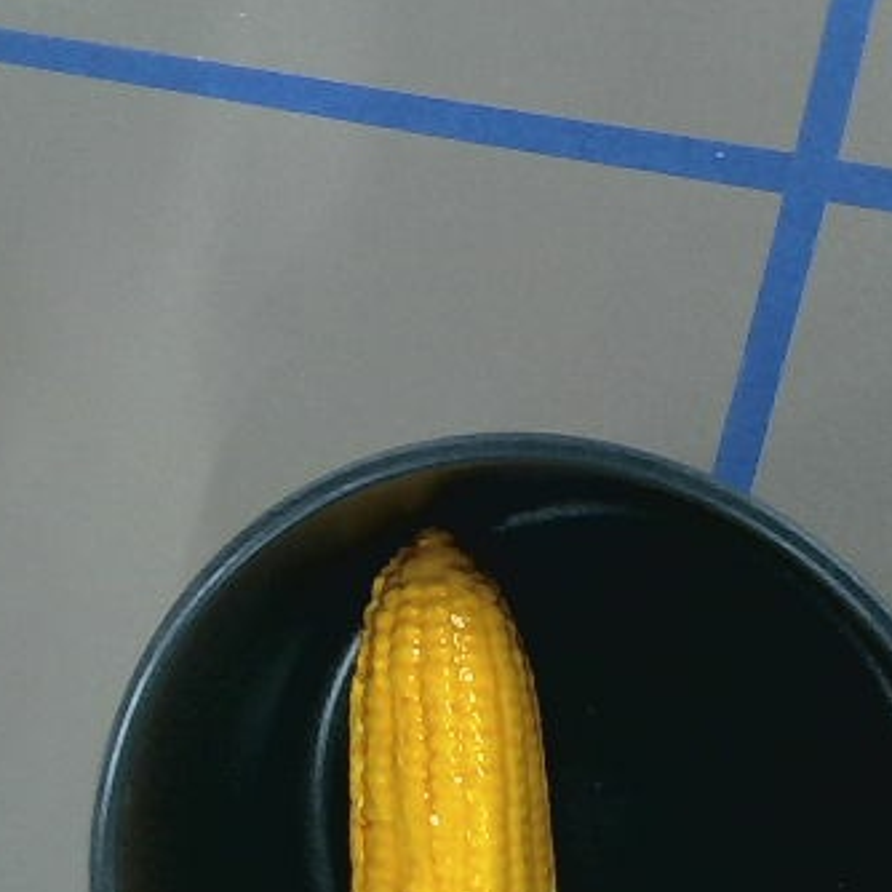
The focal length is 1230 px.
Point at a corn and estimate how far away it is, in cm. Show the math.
Position in the image: (452, 877)
Endpoints: (351, 821), (548, 813)
Apparent span = √((548 - 351)² + (821 - 813)²) = 197 px
Physical span ≈ 4.6 cm
Distance = focal length × physical span / apparent span = 1230 × 4.6 / 197 = 28.7 cm
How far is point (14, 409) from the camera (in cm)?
36.6
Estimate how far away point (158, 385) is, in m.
0.351
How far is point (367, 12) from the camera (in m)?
0.338
